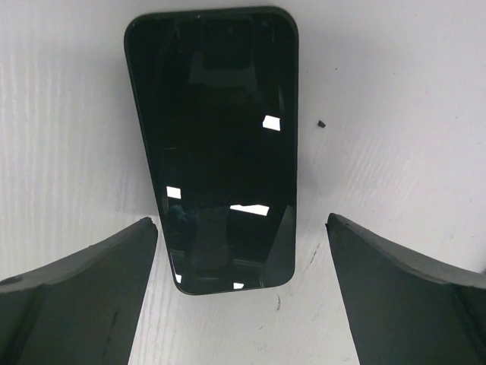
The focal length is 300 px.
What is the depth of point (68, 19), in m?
0.120
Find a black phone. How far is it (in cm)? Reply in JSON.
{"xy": [213, 72], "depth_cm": 12.8}
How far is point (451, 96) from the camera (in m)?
0.150
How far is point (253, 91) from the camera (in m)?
0.133
